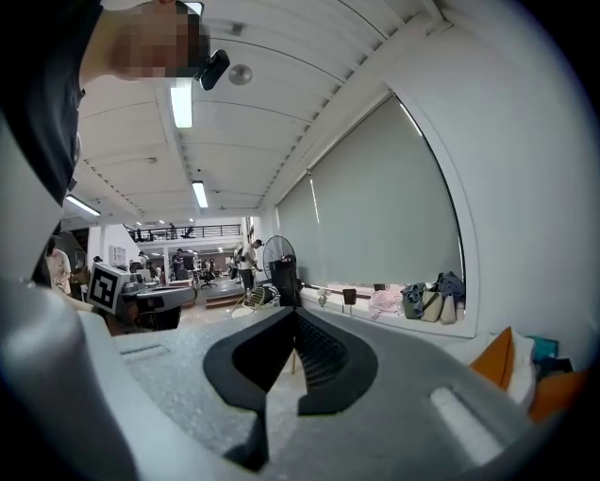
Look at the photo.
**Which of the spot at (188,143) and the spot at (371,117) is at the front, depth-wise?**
the spot at (371,117)

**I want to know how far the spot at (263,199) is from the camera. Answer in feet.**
13.1 ft

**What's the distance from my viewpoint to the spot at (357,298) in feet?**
5.7 ft

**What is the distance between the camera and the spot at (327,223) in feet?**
7.1 ft

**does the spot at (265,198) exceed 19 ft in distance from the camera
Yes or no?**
no

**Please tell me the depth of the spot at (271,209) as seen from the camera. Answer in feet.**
12.5 ft

